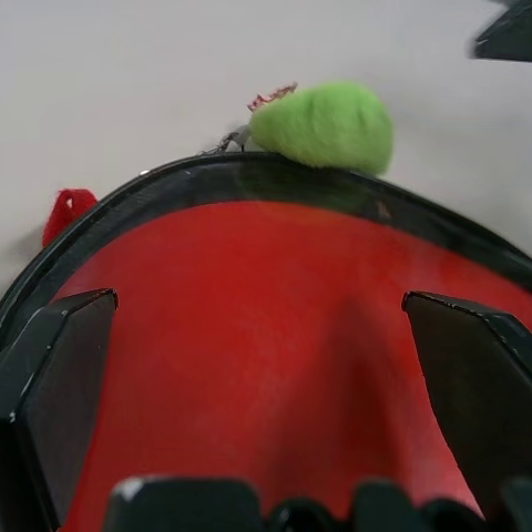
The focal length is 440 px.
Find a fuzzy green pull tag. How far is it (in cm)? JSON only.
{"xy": [325, 124], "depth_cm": 14.7}
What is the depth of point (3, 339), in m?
0.10
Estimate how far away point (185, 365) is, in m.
0.10
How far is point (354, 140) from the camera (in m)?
0.15
